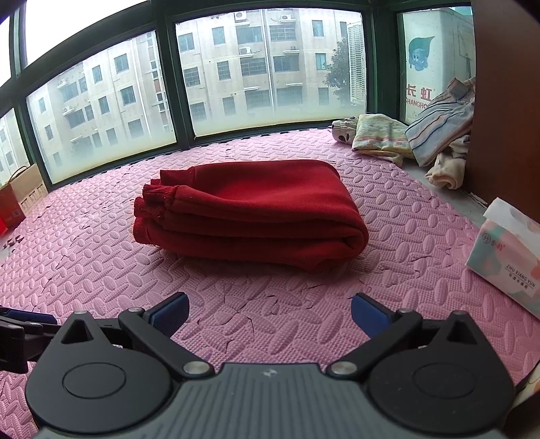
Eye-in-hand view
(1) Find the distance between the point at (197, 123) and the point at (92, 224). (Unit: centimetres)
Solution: Straight line: 44.7 cm.
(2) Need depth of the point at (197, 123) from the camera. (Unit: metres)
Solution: Close to 0.684 m.
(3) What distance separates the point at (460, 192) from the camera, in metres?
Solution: Maybe 0.324 m.
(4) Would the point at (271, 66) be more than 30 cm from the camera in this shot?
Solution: Yes.
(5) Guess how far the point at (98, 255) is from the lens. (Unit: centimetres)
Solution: Roughly 30.0 cm.
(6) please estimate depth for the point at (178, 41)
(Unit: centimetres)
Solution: Around 51.7 cm.
